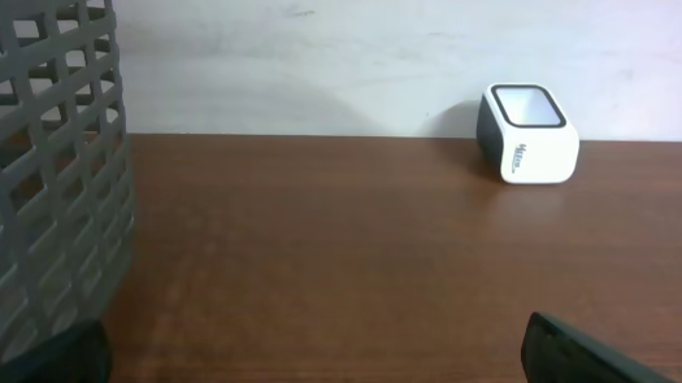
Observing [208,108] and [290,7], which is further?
[208,108]

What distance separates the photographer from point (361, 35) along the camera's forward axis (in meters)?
0.562

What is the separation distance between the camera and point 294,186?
0.476 meters

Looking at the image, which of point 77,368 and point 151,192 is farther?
point 151,192

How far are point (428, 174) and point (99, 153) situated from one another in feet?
1.168

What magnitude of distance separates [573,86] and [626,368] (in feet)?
2.050

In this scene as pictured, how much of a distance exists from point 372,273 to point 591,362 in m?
0.285

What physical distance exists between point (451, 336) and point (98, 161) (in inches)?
10.69

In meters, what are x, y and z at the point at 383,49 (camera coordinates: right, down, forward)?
(0.057, -0.192, 0.573)

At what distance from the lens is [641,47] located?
57.4 cm

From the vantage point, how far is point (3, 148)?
182mm

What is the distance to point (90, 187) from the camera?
0.249 metres

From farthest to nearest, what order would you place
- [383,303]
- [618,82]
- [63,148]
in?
1. [618,82]
2. [383,303]
3. [63,148]

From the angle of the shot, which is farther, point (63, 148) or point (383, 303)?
point (383, 303)

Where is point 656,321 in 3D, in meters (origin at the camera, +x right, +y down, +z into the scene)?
(0.233, 0.096, 0.322)

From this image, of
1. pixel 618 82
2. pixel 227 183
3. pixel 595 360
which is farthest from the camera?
pixel 618 82

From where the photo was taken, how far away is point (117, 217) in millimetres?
297

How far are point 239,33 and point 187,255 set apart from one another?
33.0 centimetres

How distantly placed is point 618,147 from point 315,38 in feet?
1.438

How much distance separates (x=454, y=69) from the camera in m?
0.588

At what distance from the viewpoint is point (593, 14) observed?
55.3 centimetres

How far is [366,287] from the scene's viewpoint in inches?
13.45

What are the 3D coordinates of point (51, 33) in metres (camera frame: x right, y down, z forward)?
(-0.144, -0.079, 0.199)
